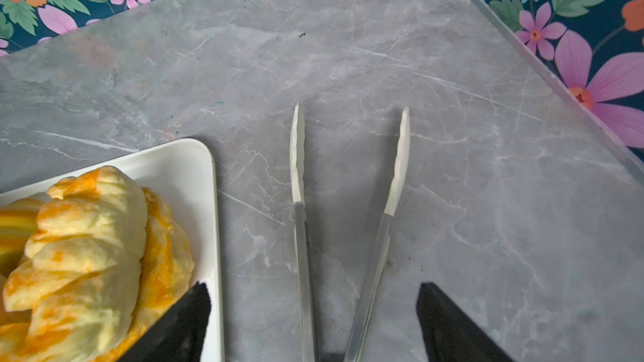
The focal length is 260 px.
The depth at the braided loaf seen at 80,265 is 0.143 metres.
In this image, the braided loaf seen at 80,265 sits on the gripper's left.
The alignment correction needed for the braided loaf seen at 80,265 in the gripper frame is 0.128 metres left and 0.031 metres down.
